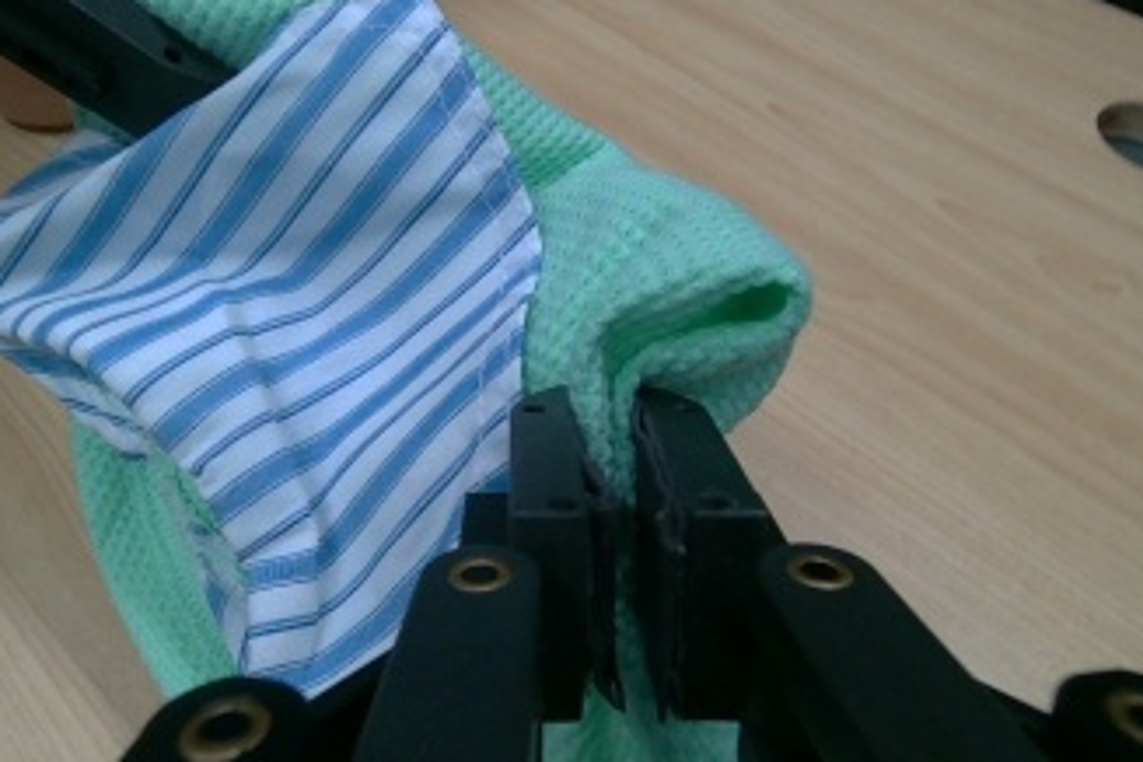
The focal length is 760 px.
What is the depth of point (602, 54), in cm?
32.3
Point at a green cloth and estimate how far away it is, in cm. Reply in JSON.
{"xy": [669, 305], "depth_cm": 9.5}
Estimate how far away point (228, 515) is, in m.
0.101
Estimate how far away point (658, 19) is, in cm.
33.9
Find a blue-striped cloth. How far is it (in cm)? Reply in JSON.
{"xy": [246, 277], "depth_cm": 12.3}
